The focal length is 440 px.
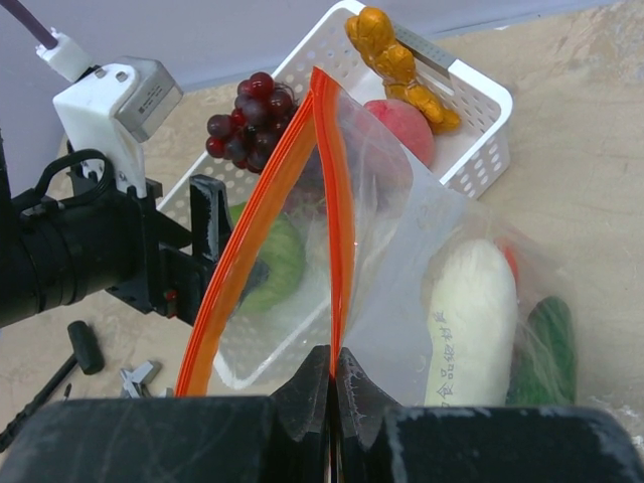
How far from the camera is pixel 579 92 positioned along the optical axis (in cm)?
35.1

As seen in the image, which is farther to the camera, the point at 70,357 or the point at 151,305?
the point at 70,357

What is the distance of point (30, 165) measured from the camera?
0.73 m

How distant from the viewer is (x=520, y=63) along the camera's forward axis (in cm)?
38.3

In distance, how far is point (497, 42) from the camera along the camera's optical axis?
40.1 centimetres

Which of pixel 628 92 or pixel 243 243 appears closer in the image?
pixel 243 243

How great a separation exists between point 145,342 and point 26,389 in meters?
0.23

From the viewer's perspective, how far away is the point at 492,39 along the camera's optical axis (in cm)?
40.5

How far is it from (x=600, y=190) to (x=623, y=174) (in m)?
0.02

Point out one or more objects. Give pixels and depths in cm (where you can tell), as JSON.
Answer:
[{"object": "zip-top bag", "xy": [408, 252]}, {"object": "red-orange zipper", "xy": [336, 201]}, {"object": "dark green cucumber", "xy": [543, 347]}, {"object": "orange carrot", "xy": [397, 65], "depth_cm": 34.3}]

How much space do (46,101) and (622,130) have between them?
0.82 meters

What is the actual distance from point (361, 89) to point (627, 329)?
32.8 centimetres

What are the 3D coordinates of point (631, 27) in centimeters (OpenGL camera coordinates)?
(25.3, 17.5, -34.5)

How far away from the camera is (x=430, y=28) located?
44.4cm

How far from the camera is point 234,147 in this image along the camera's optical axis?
1.188 feet

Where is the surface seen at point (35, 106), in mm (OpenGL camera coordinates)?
(-469, 222, -729)

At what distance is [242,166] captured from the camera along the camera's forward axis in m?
0.41

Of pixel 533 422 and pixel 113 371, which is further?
pixel 113 371
